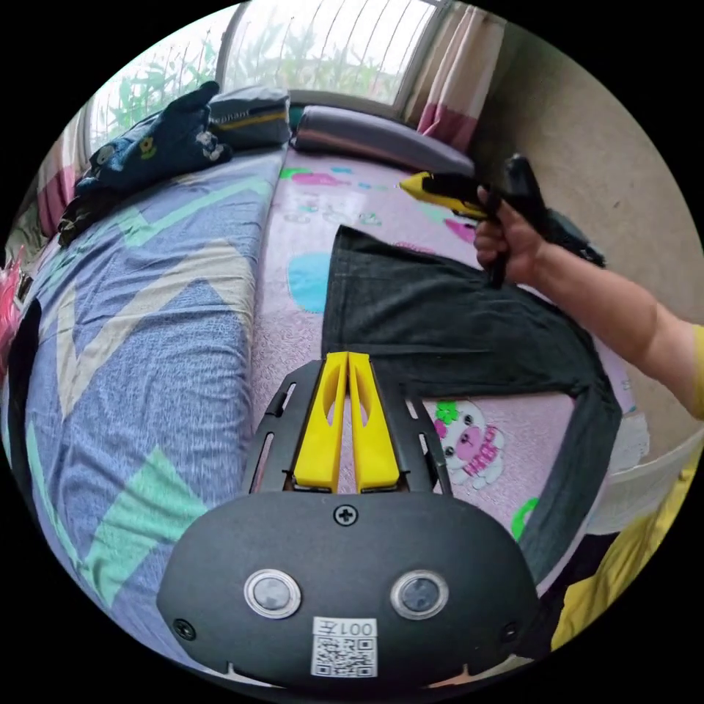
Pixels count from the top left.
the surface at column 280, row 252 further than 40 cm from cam nope
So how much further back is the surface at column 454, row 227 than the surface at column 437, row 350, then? approx. 20.6 cm
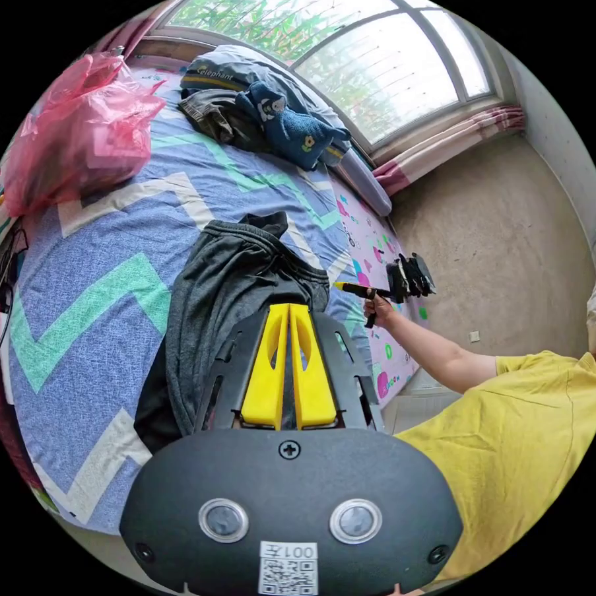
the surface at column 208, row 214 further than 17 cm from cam yep
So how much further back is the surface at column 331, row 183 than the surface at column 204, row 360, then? approx. 74.7 cm
